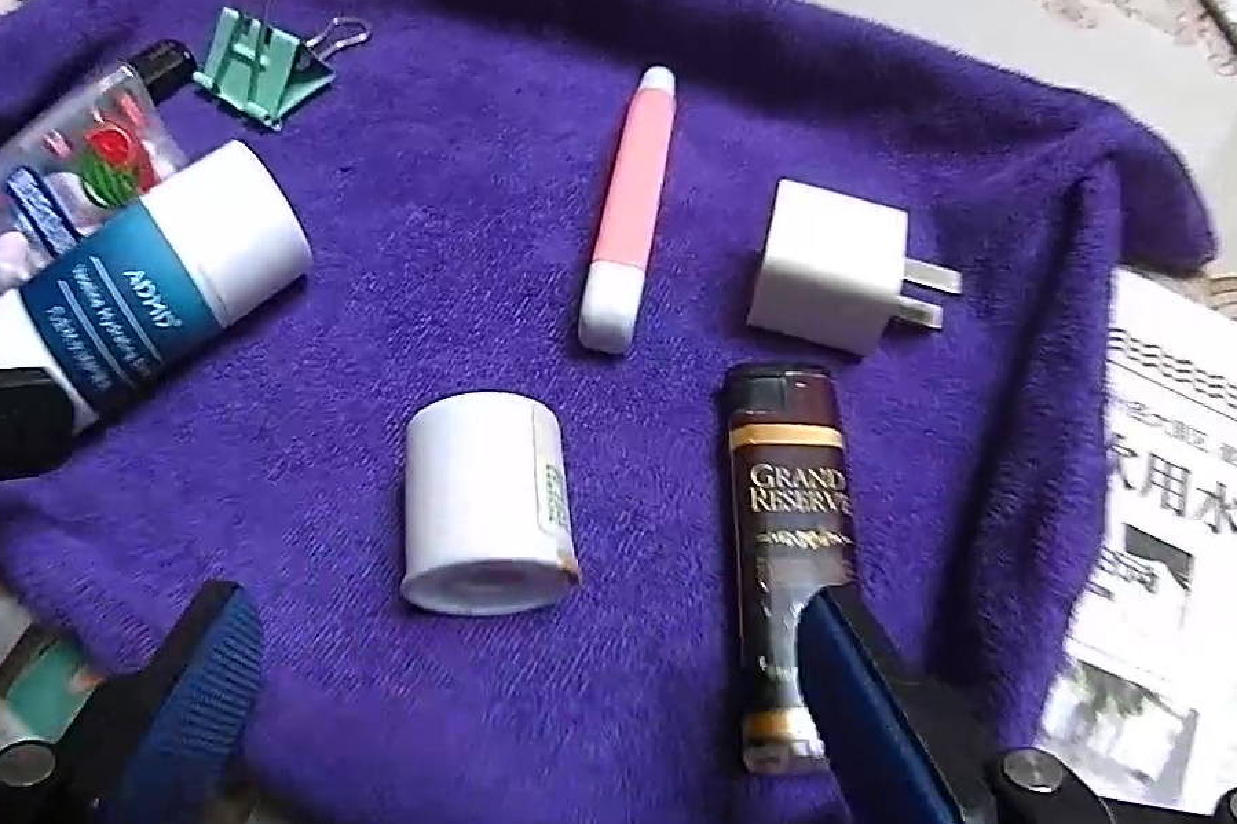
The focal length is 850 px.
The Euclidean distance from the small white bottle located at (209,245) to the white roll located at (485,456) measures 75 mm.
The actual length of the white roll located at (485,456) is close to 39 mm.
Along the camera's viewing axis, the white roll located at (485,456) is 137 mm out.
